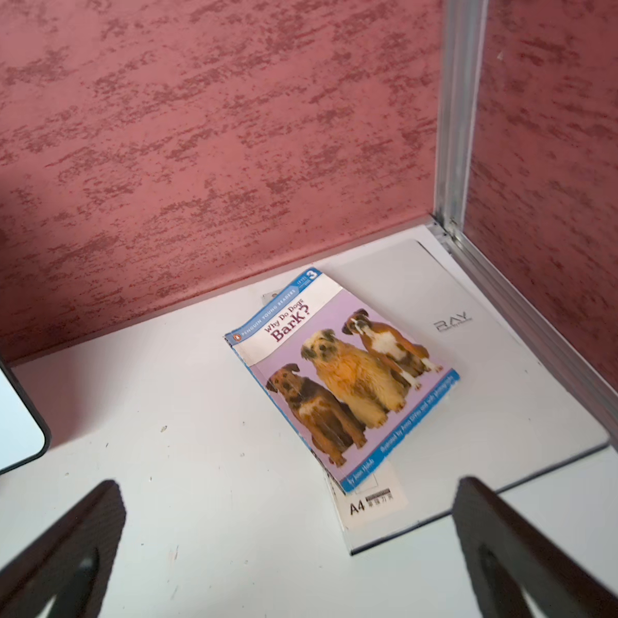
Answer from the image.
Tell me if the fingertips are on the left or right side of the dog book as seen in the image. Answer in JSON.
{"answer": "left"}
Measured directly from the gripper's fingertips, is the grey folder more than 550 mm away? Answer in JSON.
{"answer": false}
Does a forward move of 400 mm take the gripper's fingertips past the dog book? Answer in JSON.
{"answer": true}
